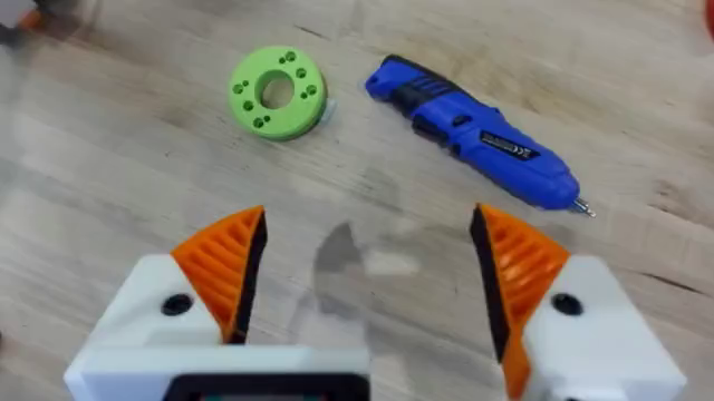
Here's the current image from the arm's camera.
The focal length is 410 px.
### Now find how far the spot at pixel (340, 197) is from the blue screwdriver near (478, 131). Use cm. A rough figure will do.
About 14cm apart.

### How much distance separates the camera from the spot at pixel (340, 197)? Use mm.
Roughly 385mm.

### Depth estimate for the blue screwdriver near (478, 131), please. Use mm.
Close to 343mm.

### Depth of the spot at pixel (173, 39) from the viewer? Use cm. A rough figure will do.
41cm or so.

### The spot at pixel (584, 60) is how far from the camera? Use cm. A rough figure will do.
About 39cm.

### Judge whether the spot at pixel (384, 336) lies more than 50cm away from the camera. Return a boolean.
False

